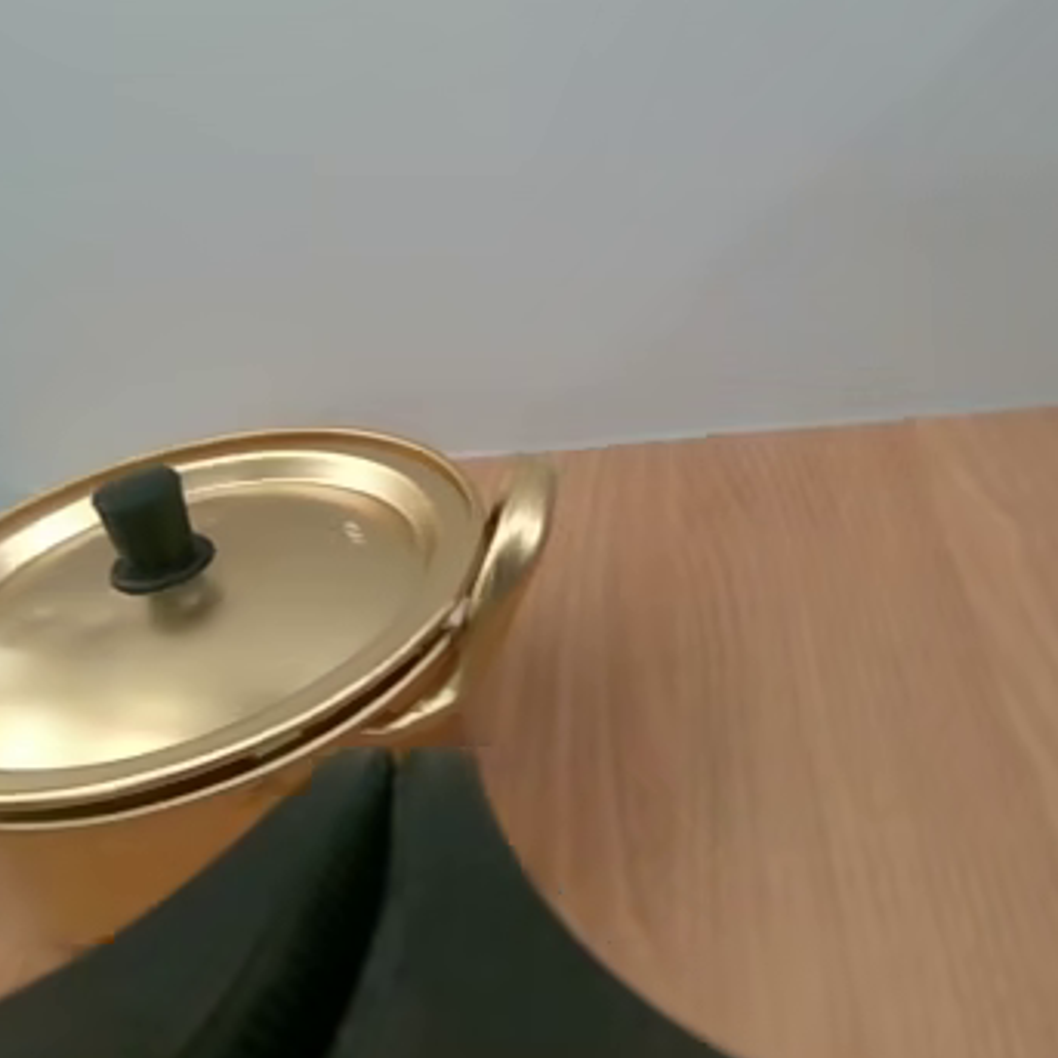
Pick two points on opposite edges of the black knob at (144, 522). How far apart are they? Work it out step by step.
Real size ≈ 3.1 cm
Edges: (123, 473), (172, 587)
Apparent size = √((172 − 123)² + (587 − 473)²) = 124 px
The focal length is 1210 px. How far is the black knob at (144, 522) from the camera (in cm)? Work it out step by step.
Distance from the camera = focal length × real size ÷ apparent size = 1210 × 3.1 ÷ 124 = 30.2 cm
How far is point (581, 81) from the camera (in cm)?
43.2
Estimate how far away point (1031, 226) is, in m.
0.441
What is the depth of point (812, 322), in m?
0.470
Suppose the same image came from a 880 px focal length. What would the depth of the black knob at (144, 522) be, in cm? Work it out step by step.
Distance from the camera = focal length × real size ÷ apparent size = 880 × 3.1 ÷ 124 = 22.0 cm
